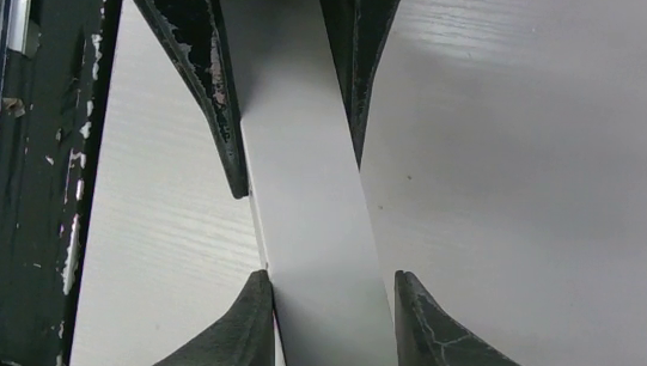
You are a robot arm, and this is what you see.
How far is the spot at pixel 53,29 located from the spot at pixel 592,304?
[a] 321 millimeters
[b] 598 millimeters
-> a
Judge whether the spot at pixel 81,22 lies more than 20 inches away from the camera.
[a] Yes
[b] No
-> b
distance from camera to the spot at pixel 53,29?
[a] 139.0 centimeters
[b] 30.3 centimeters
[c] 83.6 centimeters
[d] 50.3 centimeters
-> b
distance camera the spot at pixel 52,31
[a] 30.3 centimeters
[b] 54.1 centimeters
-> a
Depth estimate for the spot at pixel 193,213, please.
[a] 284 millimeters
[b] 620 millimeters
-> a
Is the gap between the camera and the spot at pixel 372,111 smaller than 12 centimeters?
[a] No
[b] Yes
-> a
